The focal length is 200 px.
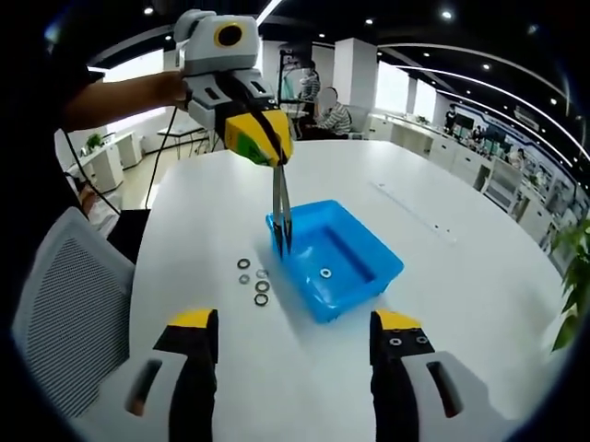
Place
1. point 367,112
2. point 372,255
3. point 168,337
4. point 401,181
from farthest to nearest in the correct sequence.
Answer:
1. point 367,112
2. point 401,181
3. point 372,255
4. point 168,337

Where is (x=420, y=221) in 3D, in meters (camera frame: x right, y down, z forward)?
(0.283, -0.009, 0.377)

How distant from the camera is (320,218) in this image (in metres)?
0.328

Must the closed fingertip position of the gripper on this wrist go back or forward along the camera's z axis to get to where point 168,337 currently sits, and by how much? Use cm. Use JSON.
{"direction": "back", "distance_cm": 3.4}

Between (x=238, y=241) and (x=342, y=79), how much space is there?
447.1 centimetres

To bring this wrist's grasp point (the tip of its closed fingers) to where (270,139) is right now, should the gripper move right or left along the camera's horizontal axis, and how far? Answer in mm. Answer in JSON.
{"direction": "left", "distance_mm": 23}

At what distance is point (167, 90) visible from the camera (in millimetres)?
155

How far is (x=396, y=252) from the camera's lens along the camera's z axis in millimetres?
301

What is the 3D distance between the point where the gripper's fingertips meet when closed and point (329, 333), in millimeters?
99

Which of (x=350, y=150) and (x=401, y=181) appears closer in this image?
(x=401, y=181)

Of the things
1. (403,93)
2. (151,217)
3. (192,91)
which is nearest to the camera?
(192,91)

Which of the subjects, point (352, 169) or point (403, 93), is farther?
point (403, 93)

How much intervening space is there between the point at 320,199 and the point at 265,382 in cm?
36.2

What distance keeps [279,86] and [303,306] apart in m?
1.992

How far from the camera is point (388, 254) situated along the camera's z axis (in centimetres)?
22.9

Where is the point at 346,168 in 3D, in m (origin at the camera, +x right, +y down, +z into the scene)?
(0.161, -0.185, 0.593)

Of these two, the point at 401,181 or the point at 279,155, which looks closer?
the point at 279,155

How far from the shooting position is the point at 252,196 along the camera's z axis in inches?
16.74

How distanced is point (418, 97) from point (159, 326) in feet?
21.174

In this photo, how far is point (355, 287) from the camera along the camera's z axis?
0.244 meters

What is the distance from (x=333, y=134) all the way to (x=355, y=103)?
2216mm

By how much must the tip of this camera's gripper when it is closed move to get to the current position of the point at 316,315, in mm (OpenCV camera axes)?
(19, 39, 75)

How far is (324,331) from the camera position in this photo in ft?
0.649

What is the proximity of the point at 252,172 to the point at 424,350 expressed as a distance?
0.546m

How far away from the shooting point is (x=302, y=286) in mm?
216

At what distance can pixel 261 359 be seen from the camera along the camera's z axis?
0.550ft

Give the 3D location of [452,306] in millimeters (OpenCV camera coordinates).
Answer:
(237, 123, 206)
